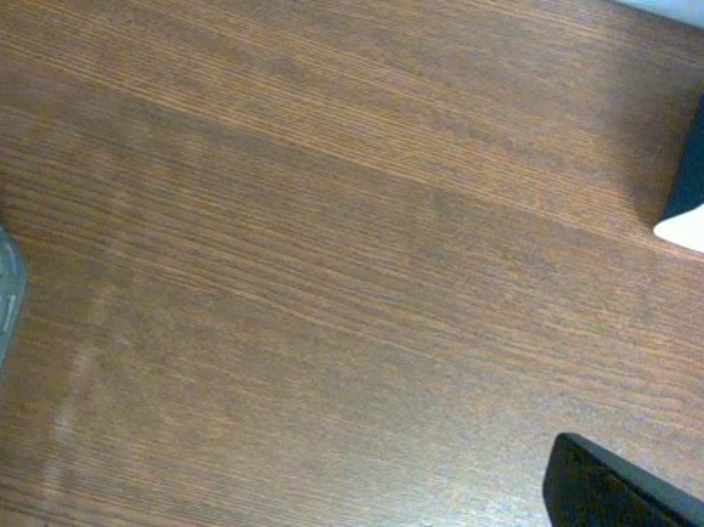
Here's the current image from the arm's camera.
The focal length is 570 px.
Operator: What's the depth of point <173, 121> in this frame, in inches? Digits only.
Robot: 13.7
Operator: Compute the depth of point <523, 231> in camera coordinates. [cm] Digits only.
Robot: 38.3
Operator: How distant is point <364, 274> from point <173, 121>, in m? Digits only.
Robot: 0.155
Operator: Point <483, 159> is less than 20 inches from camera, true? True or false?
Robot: True
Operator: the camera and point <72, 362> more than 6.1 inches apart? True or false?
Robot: True
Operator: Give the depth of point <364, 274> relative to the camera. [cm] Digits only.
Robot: 36.5
